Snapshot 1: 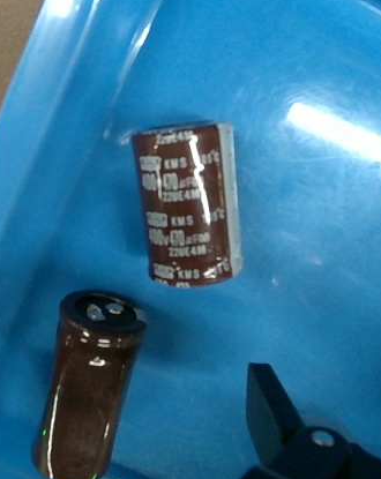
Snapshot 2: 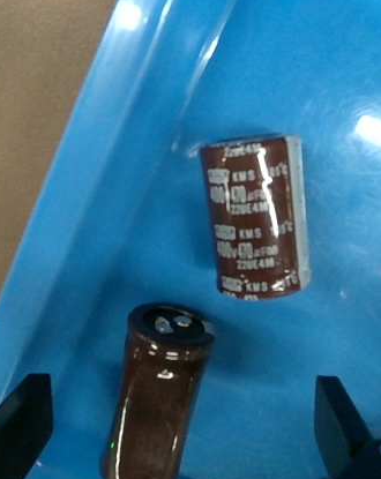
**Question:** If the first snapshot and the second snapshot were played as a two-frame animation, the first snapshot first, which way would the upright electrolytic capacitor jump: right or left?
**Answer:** Right.

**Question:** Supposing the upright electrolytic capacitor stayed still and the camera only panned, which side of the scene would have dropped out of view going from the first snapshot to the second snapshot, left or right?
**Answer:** Right.

